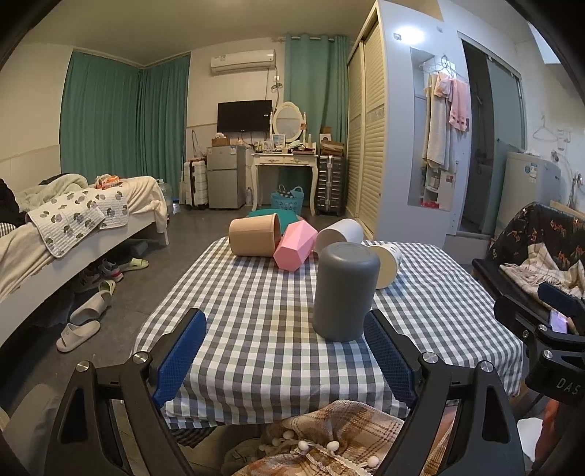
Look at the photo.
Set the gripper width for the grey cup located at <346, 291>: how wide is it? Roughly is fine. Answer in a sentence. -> A gripper closing on the grey cup located at <346, 291> needs an opening of about 0.06 m.
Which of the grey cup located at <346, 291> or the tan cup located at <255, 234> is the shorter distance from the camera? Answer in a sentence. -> Of the grey cup located at <346, 291> and the tan cup located at <255, 234>, the lower depth value goes to the grey cup.
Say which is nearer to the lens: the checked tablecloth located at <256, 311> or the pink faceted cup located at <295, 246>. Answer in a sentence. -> Looking at the checked tablecloth and the pink faceted cup located at <295, 246>, what sits nearer the lens is the checked tablecloth.
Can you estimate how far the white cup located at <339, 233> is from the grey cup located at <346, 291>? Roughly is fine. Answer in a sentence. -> The distance from the grey cup located at <346, 291> to the white cup located at <339, 233> is 0.19 m.
